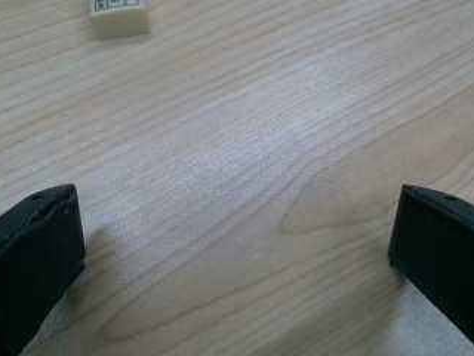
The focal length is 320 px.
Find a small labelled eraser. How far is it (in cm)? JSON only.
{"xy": [120, 20], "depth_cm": 13.1}
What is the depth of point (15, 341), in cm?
6.2
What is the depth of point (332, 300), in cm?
9.2
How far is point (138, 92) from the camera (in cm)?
12.5
